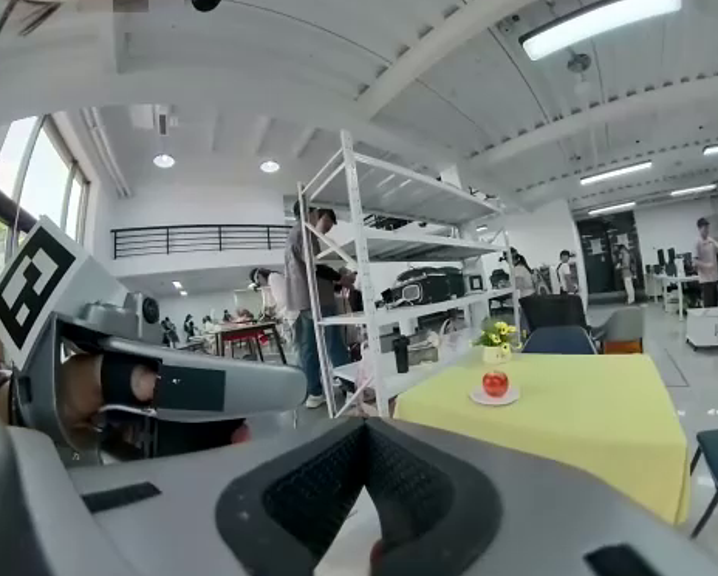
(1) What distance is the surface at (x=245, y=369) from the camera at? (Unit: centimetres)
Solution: About 10.9cm.
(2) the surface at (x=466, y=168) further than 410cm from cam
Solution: no
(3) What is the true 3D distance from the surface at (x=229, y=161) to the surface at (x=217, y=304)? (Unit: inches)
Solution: Straight line: 160.3in.
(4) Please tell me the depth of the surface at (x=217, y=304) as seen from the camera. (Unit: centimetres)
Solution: It's roughly 653.9cm from the lens.
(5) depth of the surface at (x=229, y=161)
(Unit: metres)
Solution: Approximately 5.196m.
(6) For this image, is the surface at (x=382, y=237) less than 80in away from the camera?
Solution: yes
